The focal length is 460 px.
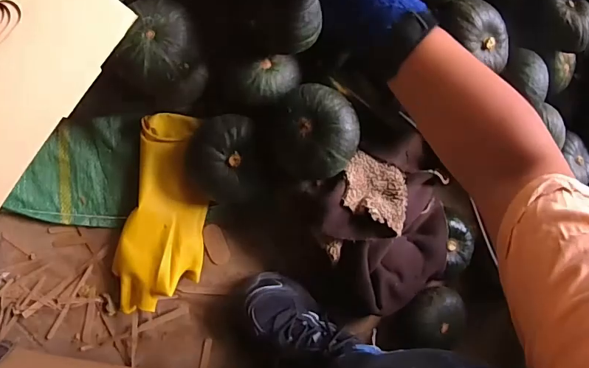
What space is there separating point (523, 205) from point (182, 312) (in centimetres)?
43.0

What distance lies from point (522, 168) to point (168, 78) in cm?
34.0

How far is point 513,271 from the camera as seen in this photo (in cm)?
26.6

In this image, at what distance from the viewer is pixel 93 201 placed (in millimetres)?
524

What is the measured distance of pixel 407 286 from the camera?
548 mm

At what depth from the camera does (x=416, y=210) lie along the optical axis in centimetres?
53.5

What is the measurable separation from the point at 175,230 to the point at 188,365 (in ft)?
0.618

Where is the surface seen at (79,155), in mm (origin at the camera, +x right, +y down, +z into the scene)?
(-266, -33, 521)

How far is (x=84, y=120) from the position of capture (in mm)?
517

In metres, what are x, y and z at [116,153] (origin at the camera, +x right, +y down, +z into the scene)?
(-0.220, -0.036, 0.532)

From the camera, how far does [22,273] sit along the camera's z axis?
0.503 metres

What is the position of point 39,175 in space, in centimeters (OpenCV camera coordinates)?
(-31.8, -0.4, 50.8)

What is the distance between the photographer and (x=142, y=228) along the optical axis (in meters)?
0.507

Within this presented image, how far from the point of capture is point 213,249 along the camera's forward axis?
568mm

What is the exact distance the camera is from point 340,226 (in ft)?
1.689
